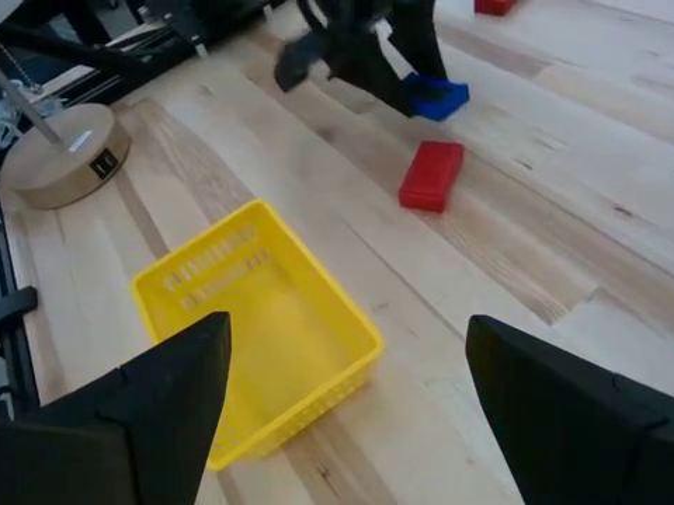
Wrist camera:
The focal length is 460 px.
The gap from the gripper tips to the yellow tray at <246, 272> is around 25.8 centimeters.
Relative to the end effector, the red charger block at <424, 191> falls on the right.
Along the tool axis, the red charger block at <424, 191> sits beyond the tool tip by 25.1 centimeters.
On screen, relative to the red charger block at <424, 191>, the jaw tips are lower.
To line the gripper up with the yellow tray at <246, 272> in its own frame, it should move 5.9 centimeters to the left and 8.4 centimeters down.
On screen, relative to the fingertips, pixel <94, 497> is lower.
